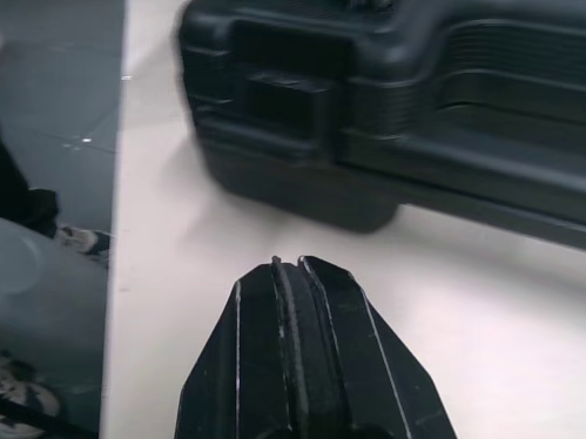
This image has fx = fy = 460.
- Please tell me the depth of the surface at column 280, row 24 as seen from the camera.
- Around 12.1 centimeters.
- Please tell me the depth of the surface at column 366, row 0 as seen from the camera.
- Around 12.3 centimeters.
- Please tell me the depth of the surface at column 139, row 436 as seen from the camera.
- Around 10.7 centimeters.
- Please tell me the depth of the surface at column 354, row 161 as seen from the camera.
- Around 13.5 centimeters.
